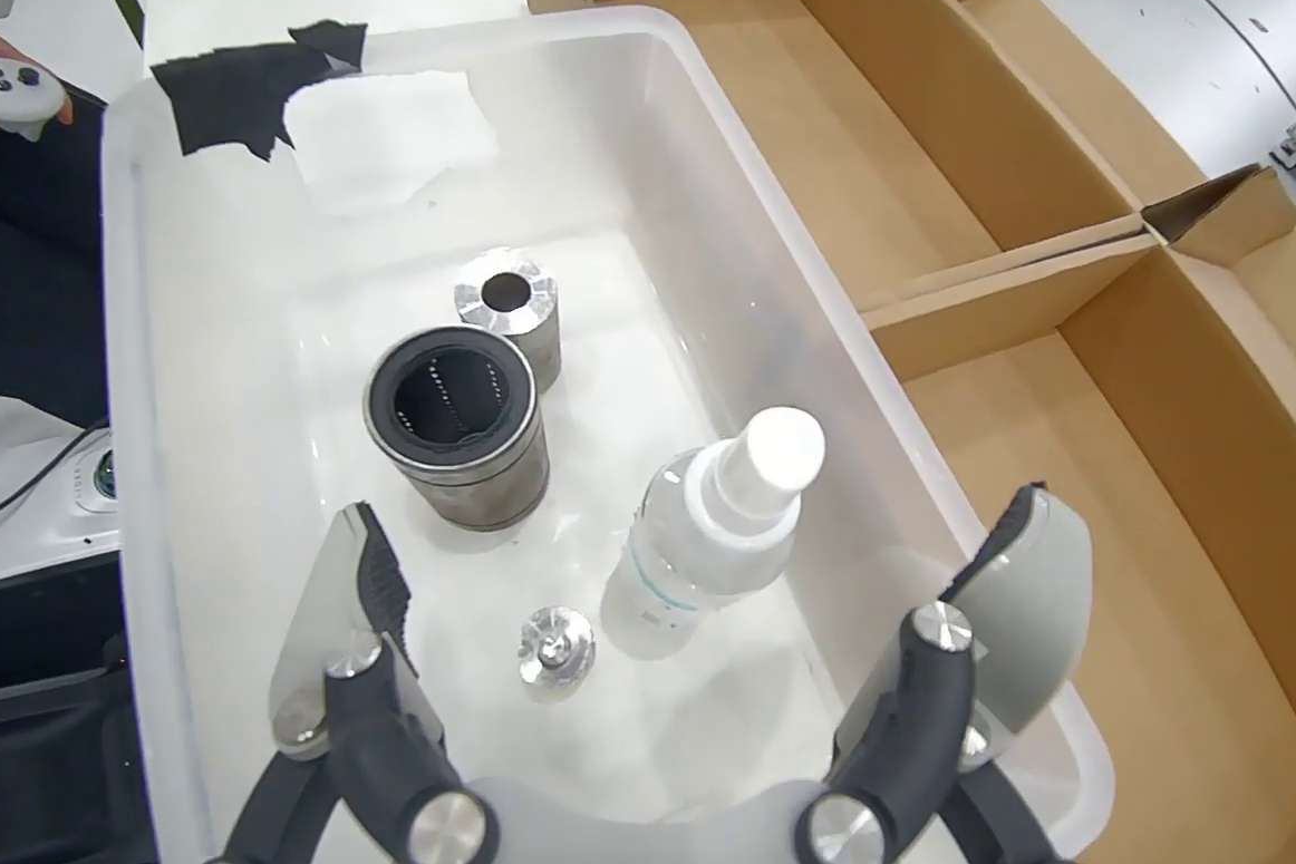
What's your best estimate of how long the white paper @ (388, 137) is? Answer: Somewhere around 2.7 inches.
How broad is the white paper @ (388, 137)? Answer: roughly 1.9 inches
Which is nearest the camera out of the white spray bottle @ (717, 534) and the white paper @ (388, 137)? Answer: The closer one is the white spray bottle.
